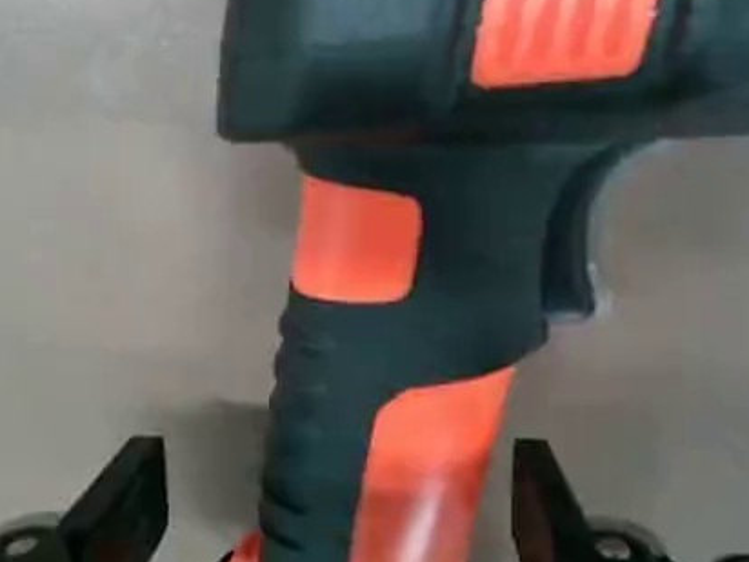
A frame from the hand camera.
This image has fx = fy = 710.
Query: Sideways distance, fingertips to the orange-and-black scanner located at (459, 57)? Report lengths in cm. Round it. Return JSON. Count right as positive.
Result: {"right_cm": 2}
